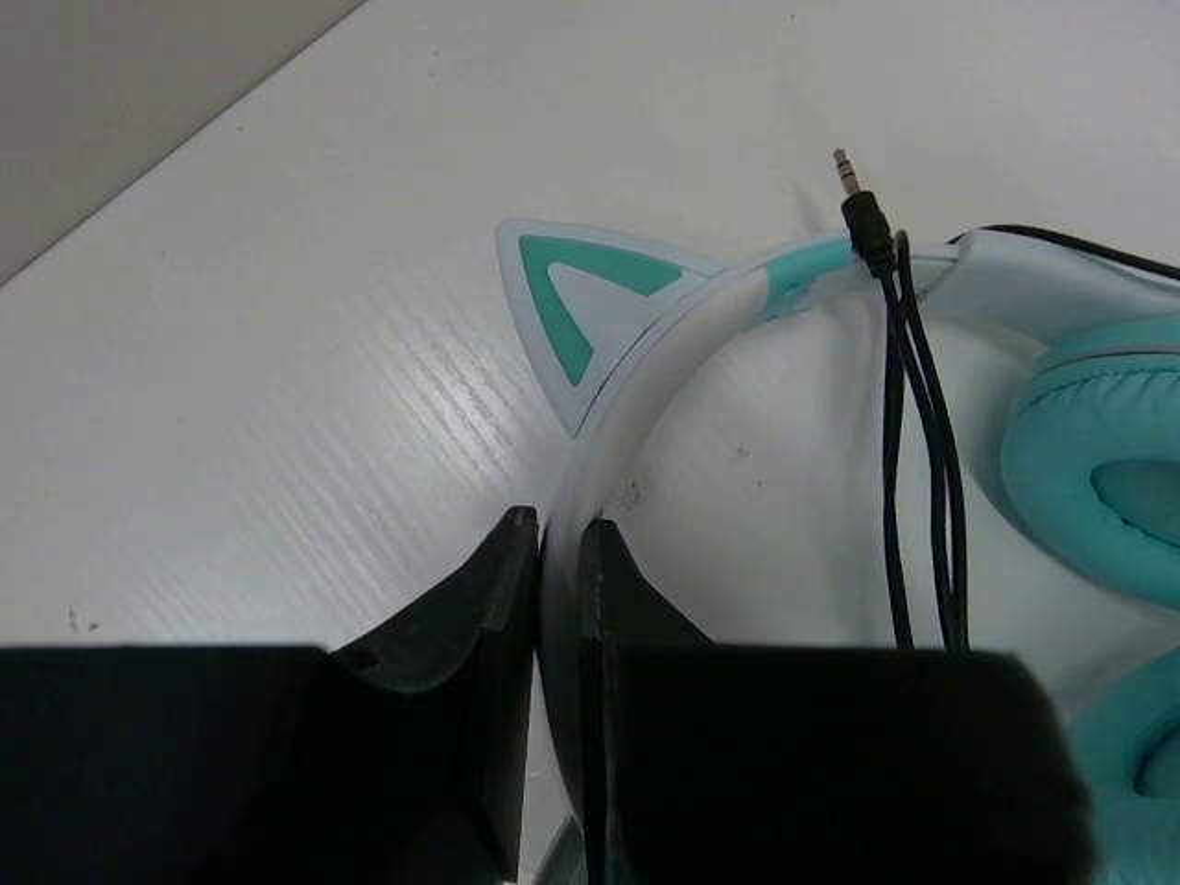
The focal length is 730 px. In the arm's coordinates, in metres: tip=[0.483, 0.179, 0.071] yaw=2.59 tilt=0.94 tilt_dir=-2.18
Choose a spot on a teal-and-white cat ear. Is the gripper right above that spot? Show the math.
Teal-and-white cat ear: at (587, 290)
Going straight down, the gripper lands at: (560, 530)
Error right in the picture ≈ 0.006 m
Error up in the picture ≈ 0.054 m
Picture right, in the arm's axes = (cos(yaw), sin(yaw)) = (cos(2.59), sin(2.59)) = (-0.852, 0.524)
Picture up, in the arm's axes = (-sin(yaw), cos(yaw)) = (-0.524, -0.852)
Move = error right × picture right + error up × picture up = 0.006 × (-0.852, 0.524) + 0.054 × (-0.524, -0.852) = (-0.033, -0.043) m
New position = tip + move = (0.483, 0.179) + (-0.033, -0.043) = (0.450, 0.136) m
Length of the move = √((-0.033)² + (-0.043)²) = 0.054 m
Lined up (within 0.02 m)? 0.054 ≥ 0.02, so no
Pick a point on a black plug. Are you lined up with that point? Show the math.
Black plug: at (867, 222)
Going straight down, the gripper lands at: (560, 530)
Error right in the picture ≈ 0.074 m
Error up in the picture ≈ 0.074 m
Picture right, in the arm's axes = (cos(yaw), sin(yaw)) = (cos(2.59), sin(2.59)) = (-0.852, 0.524)
Picture up, in the arm's axes = (-sin(yaw), cos(yaw)) = (-0.524, -0.852)
Move = error right × picture right + error up × picture up = 0.074 × (-0.852, 0.524) + 0.074 × (-0.524, -0.852) = (-0.102, -0.024) m
New position = tip + move = (0.483, 0.179) + (-0.102, -0.024) = (0.381, 0.155) m
Length of the move = √((-0.102)² + (-0.024)²) = 0.105 m
Lined up (within 0.02 m)? 0.105 ≥ 0.02, so no
